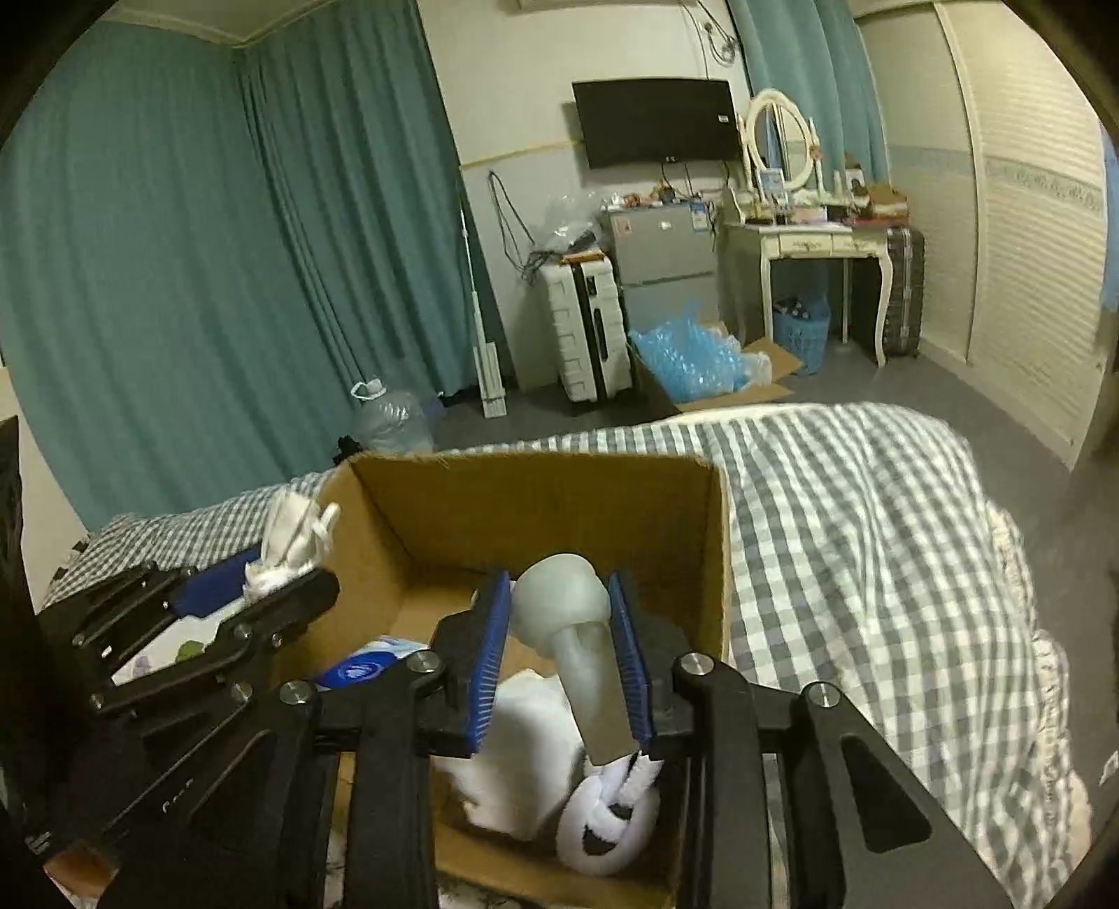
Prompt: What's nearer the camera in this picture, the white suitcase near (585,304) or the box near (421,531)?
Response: The box

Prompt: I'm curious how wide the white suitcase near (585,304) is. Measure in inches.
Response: 10.6 in

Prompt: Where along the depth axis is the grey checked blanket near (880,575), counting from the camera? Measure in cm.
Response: 20.2 cm

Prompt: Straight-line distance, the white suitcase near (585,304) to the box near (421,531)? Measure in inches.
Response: 56.6 in

